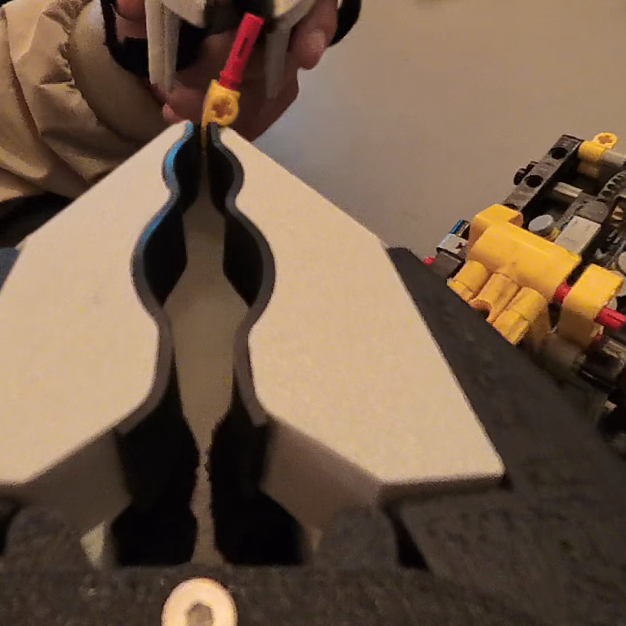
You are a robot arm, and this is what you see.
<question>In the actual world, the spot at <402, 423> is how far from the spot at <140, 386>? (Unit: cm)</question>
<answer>It's about 3.1 cm.</answer>
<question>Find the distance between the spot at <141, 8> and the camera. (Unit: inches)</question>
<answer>Looks like 8.0 in.</answer>
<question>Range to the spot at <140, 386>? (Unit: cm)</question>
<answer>Its depth is about 7.4 cm.</answer>
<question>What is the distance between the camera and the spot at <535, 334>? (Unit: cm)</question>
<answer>Approximately 18.2 cm.</answer>
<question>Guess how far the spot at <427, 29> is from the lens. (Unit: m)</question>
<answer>Close to 0.360 m.</answer>
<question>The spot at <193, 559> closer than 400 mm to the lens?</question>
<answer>yes</answer>
